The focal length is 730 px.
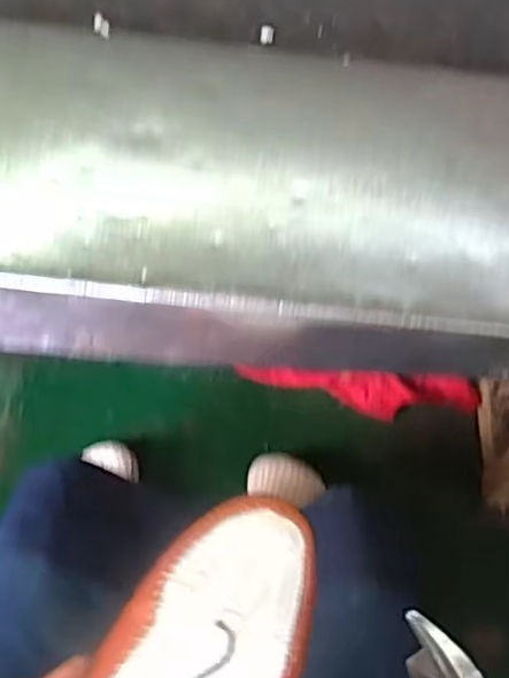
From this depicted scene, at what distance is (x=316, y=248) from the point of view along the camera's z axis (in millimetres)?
456

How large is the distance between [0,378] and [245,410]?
387 millimetres

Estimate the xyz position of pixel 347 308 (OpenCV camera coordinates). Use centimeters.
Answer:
(5.5, -1.8, 43.0)

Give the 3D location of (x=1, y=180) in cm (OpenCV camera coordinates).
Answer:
(-15.9, -10.0, 45.5)

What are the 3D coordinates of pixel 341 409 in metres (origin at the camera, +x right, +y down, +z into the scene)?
(0.137, 0.111, 1.145)

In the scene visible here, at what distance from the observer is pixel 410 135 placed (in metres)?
0.51

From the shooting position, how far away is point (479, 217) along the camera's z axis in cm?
47.4

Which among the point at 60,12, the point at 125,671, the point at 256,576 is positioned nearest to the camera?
the point at 125,671

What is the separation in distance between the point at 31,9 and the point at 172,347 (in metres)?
0.34

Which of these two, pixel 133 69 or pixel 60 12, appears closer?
pixel 133 69

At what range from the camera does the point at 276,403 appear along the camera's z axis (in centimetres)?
115.4

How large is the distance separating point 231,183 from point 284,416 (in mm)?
712

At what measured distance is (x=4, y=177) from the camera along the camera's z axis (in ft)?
1.50

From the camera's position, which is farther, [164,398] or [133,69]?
[164,398]

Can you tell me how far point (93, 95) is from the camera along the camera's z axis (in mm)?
495

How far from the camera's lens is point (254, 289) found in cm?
43.1

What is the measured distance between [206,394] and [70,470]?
0.54m

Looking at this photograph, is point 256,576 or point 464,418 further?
point 464,418

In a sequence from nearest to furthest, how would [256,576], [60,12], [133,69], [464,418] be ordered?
[256,576]
[133,69]
[60,12]
[464,418]

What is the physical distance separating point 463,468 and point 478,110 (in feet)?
2.26

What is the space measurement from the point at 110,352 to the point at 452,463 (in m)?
0.78

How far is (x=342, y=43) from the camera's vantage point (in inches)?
23.96

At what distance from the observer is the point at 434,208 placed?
0.48 m
